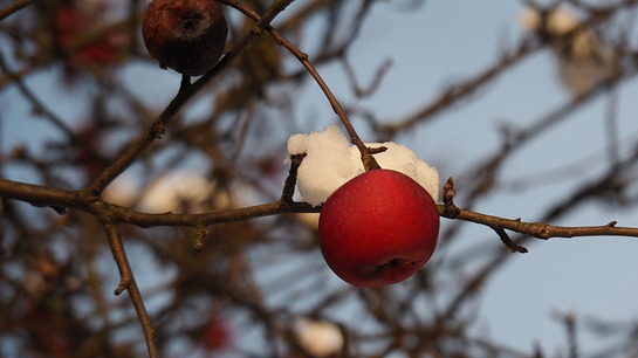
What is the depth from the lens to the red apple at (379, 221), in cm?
131.5
